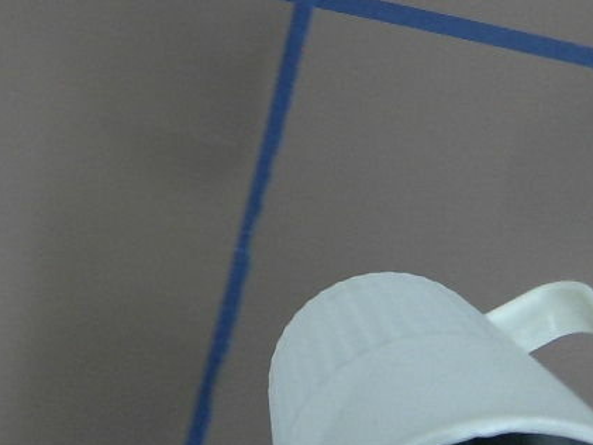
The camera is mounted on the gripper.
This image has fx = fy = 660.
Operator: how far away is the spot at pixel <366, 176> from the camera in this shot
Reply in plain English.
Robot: 34.7cm.
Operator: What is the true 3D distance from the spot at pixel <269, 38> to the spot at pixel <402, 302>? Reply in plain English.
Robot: My estimate is 18.8cm.
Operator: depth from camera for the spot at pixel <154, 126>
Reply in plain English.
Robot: About 32.7cm.
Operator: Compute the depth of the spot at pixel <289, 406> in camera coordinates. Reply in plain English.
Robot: It's roughly 16.3cm from the lens.
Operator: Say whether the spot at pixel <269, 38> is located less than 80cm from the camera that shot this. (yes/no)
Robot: yes
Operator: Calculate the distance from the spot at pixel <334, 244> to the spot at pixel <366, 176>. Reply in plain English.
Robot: Best guess: 4.0cm.
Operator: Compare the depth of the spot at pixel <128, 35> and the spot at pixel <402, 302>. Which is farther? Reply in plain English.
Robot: The spot at pixel <128, 35> sits farther back.
